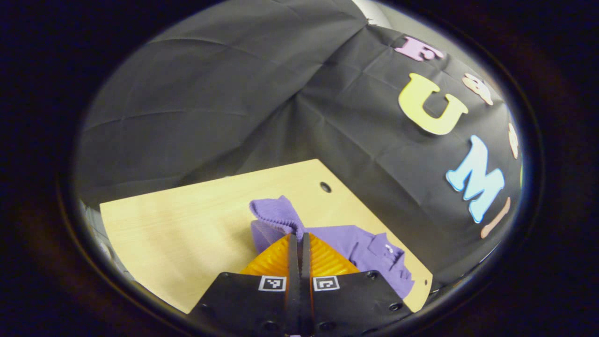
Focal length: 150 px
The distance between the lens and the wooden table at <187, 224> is 205 millimeters.
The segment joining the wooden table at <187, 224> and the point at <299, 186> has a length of 358 millimeters.
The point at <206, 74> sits 424 millimeters from the camera.
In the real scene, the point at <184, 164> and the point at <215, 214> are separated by 694 millimeters, point to point.
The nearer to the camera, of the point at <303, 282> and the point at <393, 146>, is the point at <303, 282>.
